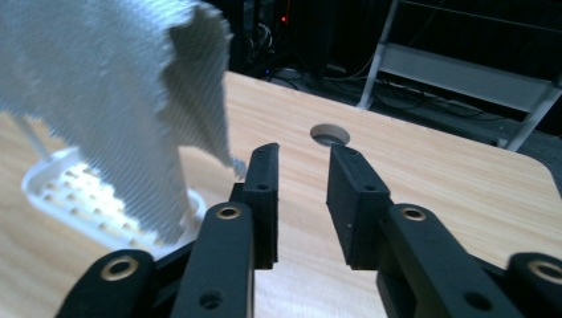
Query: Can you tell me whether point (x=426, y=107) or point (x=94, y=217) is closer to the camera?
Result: Point (x=94, y=217).
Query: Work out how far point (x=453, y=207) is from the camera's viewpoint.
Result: 11.0 in.
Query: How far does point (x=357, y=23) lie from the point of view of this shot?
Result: 68.4 in.
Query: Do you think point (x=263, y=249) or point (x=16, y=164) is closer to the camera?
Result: Point (x=263, y=249).
